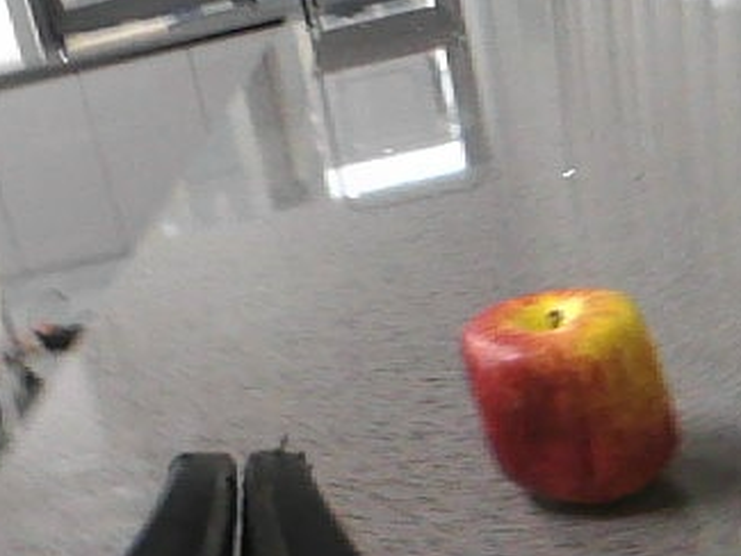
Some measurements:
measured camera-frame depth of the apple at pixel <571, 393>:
36 cm
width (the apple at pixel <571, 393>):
6 cm
